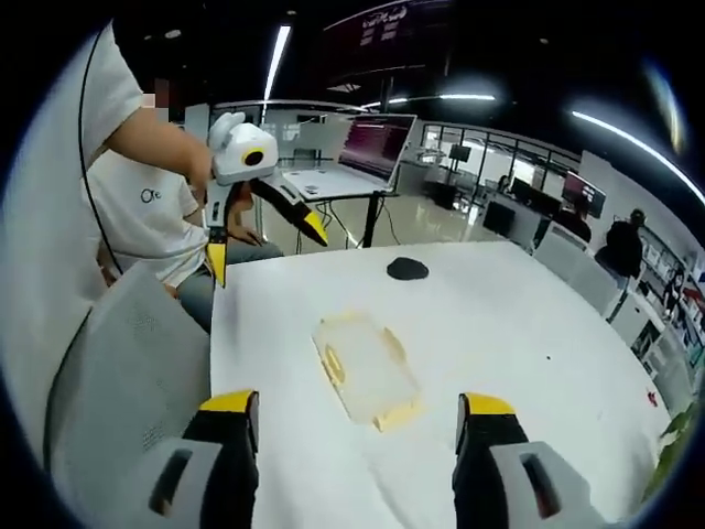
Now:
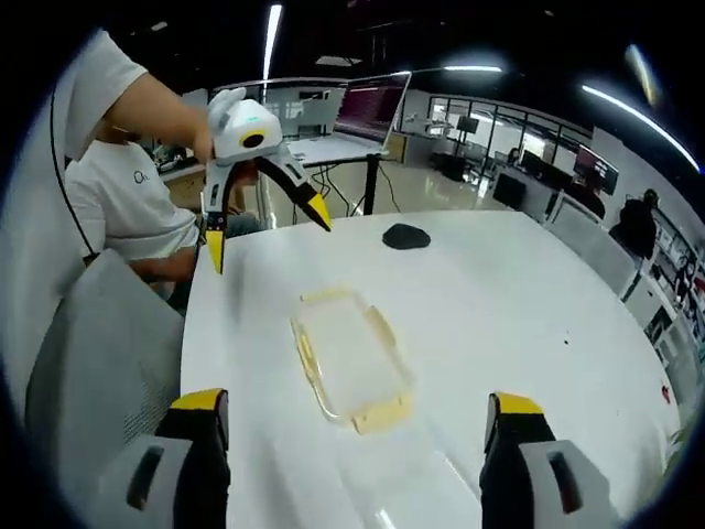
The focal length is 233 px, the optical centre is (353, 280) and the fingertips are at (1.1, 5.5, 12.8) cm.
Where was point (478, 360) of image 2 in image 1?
[474, 372]
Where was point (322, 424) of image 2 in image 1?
[346, 424]
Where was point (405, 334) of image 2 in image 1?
[412, 350]
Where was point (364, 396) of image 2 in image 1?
[382, 400]
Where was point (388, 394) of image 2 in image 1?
[402, 398]
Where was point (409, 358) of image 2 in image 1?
[416, 370]
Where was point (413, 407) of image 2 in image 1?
[422, 409]
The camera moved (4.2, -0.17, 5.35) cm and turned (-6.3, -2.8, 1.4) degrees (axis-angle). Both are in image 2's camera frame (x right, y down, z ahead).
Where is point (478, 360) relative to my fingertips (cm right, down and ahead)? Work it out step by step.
Match in image 1: (474, 372)
Lens distortion: too large to triangulate
Estimated depth ≈ 26.9 cm
Right of the camera ≈ 16.9 cm
Down from the camera ≈ 10.8 cm
Offset = (right, down, depth) - fingertips = (16.9, 10.8, 26.9) - (1.1, 5.5, 12.8) = (15.8, 5.3, 14.1) cm
Between the fingers? no
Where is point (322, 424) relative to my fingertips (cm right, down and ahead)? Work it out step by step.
Match in image 1: (346, 424)
Lens distortion: too large to triangulate
Estimated depth ≈ 20.4 cm
Right of the camera ≈ -3.2 cm
Down from the camera ≈ 14.7 cm
Offset = (right, down, depth) - fingertips = (-3.2, 14.7, 20.4) - (1.1, 5.5, 12.8) = (-4.3, 9.2, 7.6) cm
Between the fingers? no
